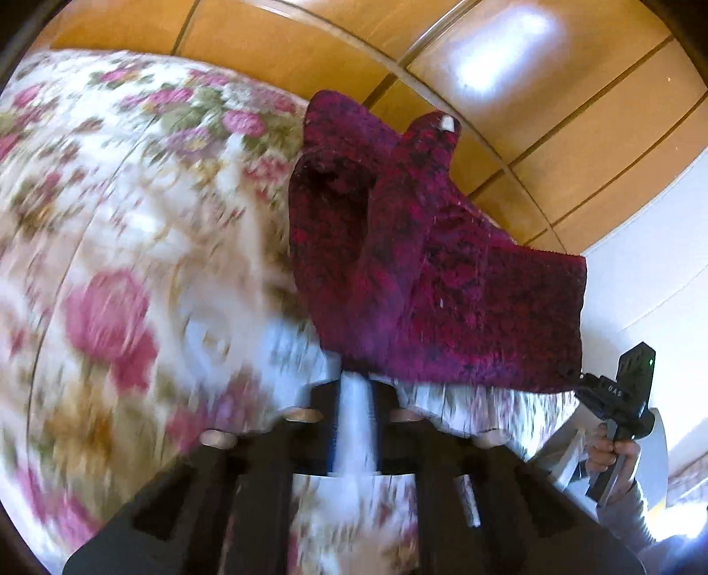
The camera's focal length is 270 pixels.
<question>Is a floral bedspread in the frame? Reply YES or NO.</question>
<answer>YES.</answer>
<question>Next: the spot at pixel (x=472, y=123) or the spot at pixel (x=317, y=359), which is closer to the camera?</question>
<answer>Of the spot at pixel (x=317, y=359) and the spot at pixel (x=472, y=123), the one nearer the lens is the spot at pixel (x=317, y=359).</answer>
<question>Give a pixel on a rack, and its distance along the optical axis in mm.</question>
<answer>I can't answer that: there isn't a rack in the photo.</answer>
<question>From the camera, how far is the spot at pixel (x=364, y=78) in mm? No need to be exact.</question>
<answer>The estimated depth of the spot at pixel (x=364, y=78) from the camera is 389 mm.</answer>
